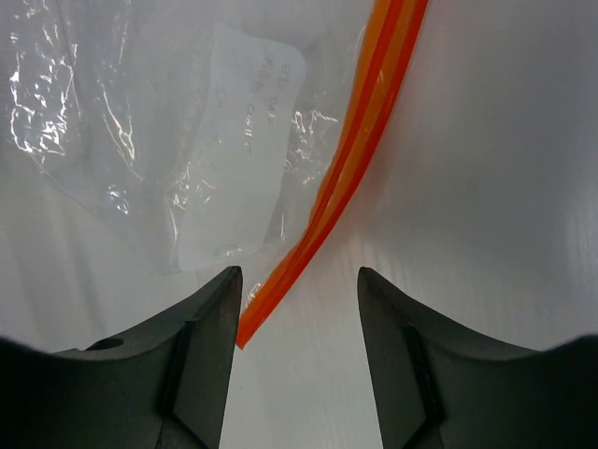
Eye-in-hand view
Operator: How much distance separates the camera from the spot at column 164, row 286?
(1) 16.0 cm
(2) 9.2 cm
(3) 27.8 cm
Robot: 3
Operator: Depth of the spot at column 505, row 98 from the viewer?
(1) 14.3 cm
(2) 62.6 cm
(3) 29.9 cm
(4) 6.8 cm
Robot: 1
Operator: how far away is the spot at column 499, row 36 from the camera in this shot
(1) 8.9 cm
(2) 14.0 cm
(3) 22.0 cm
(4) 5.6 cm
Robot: 2
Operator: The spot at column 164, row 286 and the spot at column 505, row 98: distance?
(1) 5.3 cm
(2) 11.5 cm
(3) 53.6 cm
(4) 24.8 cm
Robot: 4
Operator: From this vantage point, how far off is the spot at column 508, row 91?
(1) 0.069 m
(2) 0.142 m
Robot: 2
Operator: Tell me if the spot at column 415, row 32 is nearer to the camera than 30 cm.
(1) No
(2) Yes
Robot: 2
